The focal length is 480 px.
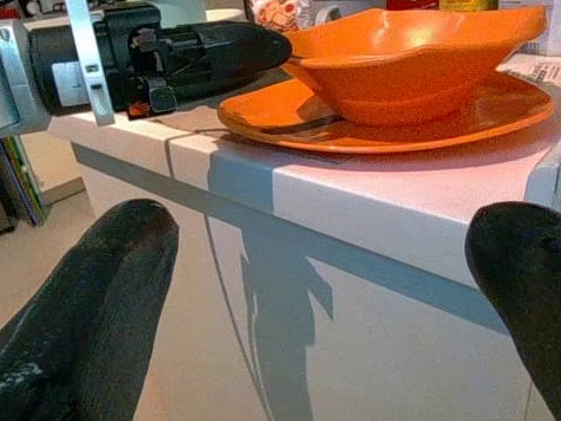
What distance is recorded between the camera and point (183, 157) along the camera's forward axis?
1.172 ft

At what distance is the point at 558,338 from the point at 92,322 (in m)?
0.07

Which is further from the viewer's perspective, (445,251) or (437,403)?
(437,403)

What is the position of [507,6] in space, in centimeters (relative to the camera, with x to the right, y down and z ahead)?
(22.9, -20.5, 46.6)

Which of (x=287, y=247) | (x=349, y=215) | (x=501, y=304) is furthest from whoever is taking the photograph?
(x=287, y=247)

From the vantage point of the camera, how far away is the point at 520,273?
82 mm

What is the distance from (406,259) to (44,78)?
205 millimetres

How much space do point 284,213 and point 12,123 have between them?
156 mm

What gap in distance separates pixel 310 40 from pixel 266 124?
0.291ft

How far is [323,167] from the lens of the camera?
0.28m

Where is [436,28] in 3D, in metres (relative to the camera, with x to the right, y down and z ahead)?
(0.127, -0.148, 0.380)

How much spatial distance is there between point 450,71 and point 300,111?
0.14 m

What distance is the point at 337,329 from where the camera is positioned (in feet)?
1.11

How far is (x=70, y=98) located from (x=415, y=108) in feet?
0.65

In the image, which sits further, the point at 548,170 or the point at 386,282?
the point at 386,282

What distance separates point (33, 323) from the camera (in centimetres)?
6.2

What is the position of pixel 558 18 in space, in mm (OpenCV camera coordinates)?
(262, -181, 435)

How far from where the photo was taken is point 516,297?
0.277 feet

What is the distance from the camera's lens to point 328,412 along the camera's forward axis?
1.315 ft

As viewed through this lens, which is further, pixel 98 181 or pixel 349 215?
pixel 98 181

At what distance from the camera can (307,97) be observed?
1.323 feet

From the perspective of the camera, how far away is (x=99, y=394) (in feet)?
0.21

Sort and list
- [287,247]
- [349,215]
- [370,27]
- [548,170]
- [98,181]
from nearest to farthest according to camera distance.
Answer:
[548,170]
[349,215]
[287,247]
[370,27]
[98,181]
